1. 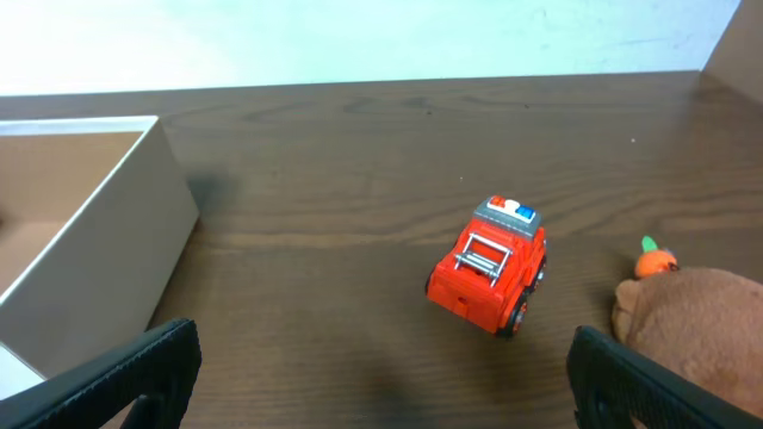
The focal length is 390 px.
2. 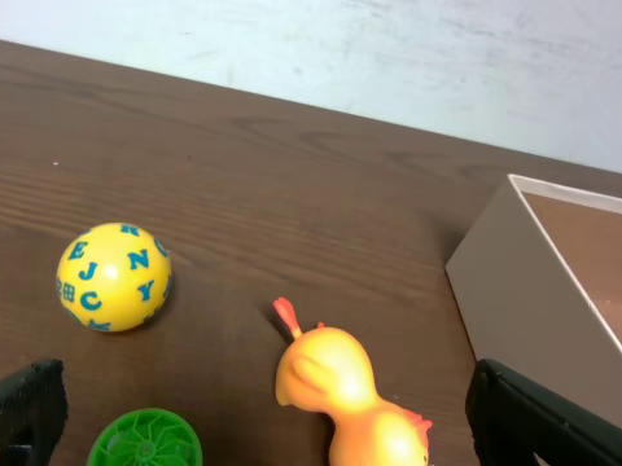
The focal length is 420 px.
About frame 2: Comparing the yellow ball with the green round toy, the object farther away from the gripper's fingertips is the yellow ball.
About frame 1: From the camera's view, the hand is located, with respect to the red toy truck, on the left.
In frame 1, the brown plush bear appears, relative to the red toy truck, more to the right.
